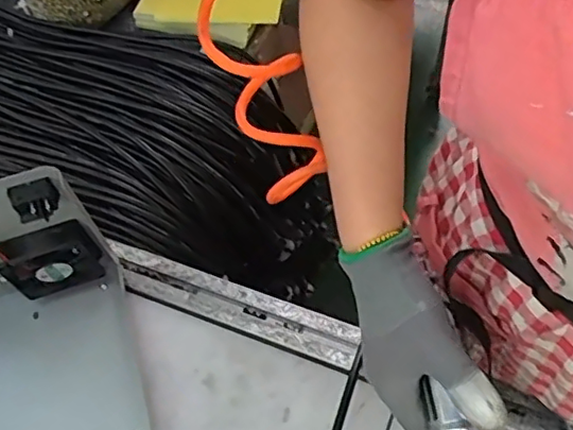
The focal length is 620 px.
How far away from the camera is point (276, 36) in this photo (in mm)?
834

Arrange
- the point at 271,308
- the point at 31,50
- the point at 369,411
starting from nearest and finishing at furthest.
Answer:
the point at 369,411
the point at 271,308
the point at 31,50

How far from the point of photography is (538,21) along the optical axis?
0.674 ft

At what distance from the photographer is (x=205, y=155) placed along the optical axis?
0.717 m

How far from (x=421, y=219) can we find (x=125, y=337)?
0.298 metres

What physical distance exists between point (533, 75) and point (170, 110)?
1.760 feet

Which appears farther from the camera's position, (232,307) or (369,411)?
(232,307)

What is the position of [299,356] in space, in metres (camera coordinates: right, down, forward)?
(0.013, 0.130, 0.575)

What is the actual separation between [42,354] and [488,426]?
406 millimetres

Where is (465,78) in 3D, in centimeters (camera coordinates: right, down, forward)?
(7.5, -5.7, 25.2)

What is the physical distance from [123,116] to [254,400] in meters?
0.336

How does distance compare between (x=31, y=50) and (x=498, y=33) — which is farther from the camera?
(x=31, y=50)

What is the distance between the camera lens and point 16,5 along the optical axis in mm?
805

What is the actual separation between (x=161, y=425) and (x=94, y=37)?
0.479m

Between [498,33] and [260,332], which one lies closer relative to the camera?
[498,33]

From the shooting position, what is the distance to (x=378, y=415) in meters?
0.539

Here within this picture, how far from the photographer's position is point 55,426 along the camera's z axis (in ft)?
1.787

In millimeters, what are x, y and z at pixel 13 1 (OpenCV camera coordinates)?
(-354, -278, 819)

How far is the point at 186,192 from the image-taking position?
713mm

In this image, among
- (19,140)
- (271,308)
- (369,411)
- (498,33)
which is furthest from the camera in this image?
(19,140)

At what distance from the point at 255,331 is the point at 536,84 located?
1.390 feet

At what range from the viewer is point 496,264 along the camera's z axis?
41.1 centimetres

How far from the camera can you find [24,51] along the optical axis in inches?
29.19
